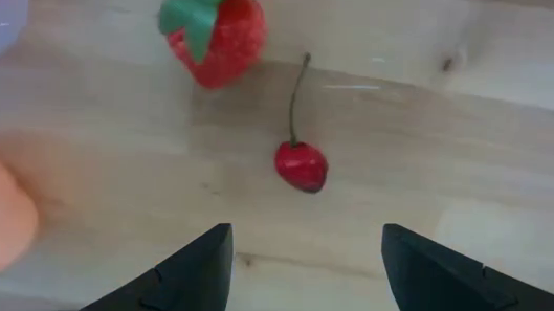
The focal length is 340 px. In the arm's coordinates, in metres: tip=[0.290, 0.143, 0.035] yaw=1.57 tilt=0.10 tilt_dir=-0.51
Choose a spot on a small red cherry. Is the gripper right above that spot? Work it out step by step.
Small red cherry: pixel (301, 163)
Going straight down, the gripper lands at: (313, 188)
Offset right in the image ≈ -0.006 m
Offset up in the image ≈ 0.011 m
Image right, in the arm's axes = (cos(yaw), sin(yaw)) = (cos(1.57), sin(1.57)) = (0.001, 1.000)
Image up, in the arm's axes = (-sin(yaw), cos(yaw)) = (-1.000, 0.001)
Move = offset right * image right + offset up * image up = -0.006 * (0.001, 1.000) + 0.011 * (-1.000, 0.001) = (-0.011, -0.006) m
New position = tip + move = (0.290, 0.143) + (-0.011, -0.006) = (0.279, 0.137) m
Distance to move = sqrt((-0.011)^2 + (-0.006)^2) = 0.013 m
Lined up (within 0.02 m)? 0.013 < 0.02, so yes
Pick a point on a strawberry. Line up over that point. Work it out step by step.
Strawberry: pixel (240, 29)
Going straight down, the gripper lands at: (313, 188)
Offset right in the image ≈ -0.025 m
Offset up in the image ≈ 0.060 m
Image right, in the arm's axes = (cos(yaw), sin(yaw)) = (cos(1.57), sin(1.57)) = (0.001, 1.000)
Image up, in the arm's axes = (-sin(yaw), cos(yaw)) = (-1.000, 0.001)
Move = offset right * image right + offset up * image up = -0.025 * (0.001, 1.000) + 0.060 * (-1.000, 0.001) = (-0.060, -0.025) m
New position = tip + move = (0.290, 0.143) + (-0.060, -0.025) = (0.230, 0.118) m
Distance to move = sqrt((-0.060)^2 + (-0.025)^2) = 0.065 m
Already lined up (within 0.02 m)? 0.065 >= 0.02, so no
